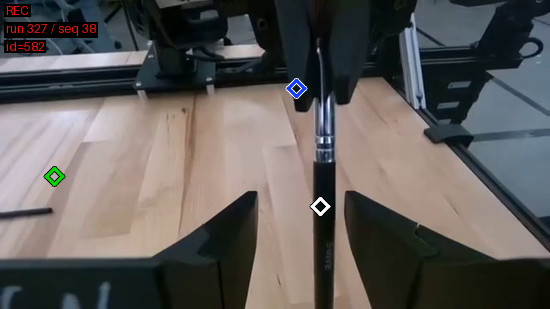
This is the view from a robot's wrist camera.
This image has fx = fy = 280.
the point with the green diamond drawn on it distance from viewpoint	30.9 cm
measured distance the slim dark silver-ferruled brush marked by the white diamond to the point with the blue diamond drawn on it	4.0 cm
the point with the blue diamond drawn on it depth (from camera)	8.5 cm
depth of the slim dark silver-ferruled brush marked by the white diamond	9.5 cm
